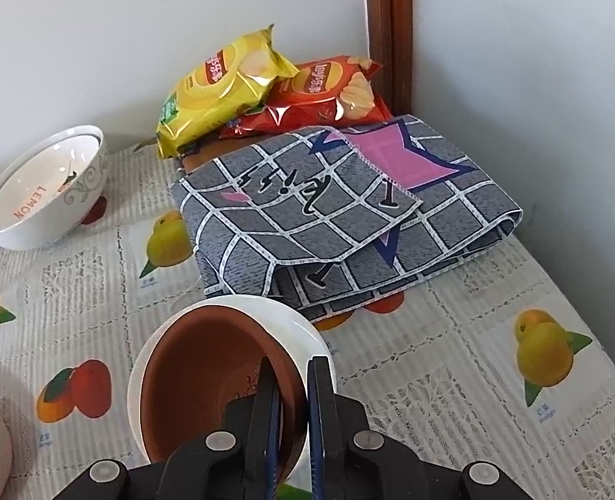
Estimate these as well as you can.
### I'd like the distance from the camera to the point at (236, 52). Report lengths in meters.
The point at (236, 52) sits about 0.378 meters away.

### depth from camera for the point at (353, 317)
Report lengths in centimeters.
About 27.8 centimeters.

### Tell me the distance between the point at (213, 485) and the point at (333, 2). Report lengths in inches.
I'd say 23.8 inches.

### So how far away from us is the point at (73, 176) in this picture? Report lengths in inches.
It's about 17.0 inches away.

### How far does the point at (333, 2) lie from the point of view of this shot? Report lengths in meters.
Roughly 0.485 meters from the viewpoint.

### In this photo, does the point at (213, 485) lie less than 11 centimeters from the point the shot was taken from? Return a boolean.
True

